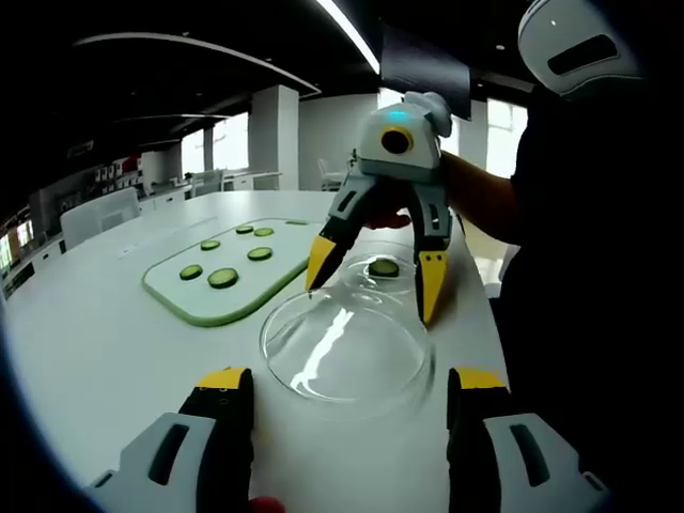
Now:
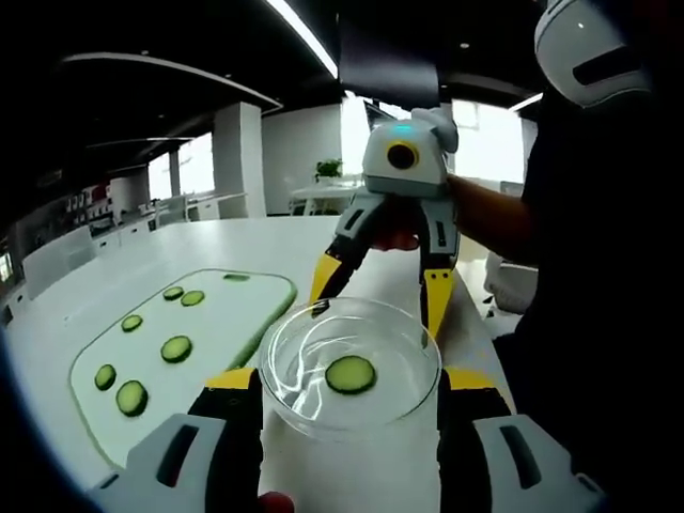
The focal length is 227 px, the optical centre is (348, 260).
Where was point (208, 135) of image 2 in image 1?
[245, 115]
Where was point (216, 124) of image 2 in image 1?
[253, 105]
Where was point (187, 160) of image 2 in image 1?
[221, 138]
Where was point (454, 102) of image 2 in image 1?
[490, 101]
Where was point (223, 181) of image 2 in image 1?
[258, 159]
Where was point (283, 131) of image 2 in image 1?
[320, 116]
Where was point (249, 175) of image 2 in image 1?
[285, 156]
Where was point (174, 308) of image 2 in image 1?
[248, 235]
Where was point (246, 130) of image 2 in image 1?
[283, 113]
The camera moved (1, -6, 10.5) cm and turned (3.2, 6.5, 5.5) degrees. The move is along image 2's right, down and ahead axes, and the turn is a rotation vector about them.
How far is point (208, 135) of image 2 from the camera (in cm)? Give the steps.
In image 1: (245, 115)
Lens distortion: too large to triangulate
Estimated depth ≈ 398.8 cm
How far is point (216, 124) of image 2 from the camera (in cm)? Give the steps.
In image 1: (253, 105)
Lens distortion: too large to triangulate
Estimated depth ≈ 326.1 cm
